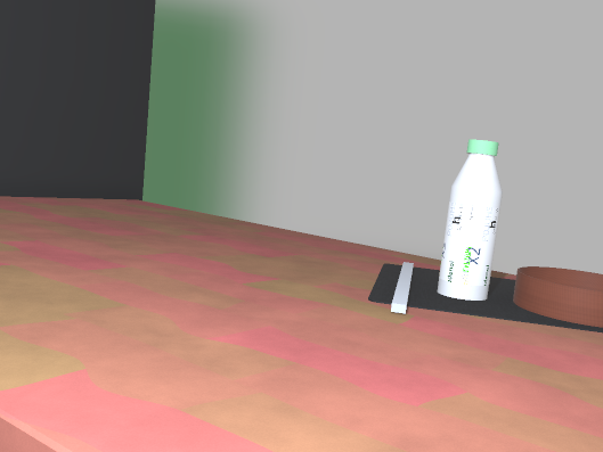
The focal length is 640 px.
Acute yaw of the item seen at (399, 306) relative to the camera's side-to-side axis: 79 degrees
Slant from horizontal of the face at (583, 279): 90 degrees
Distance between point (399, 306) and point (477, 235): 13.3 centimetres
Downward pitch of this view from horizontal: 6 degrees
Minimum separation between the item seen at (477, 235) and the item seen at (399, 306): 2.9 centimetres
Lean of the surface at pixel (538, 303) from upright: 1 degree
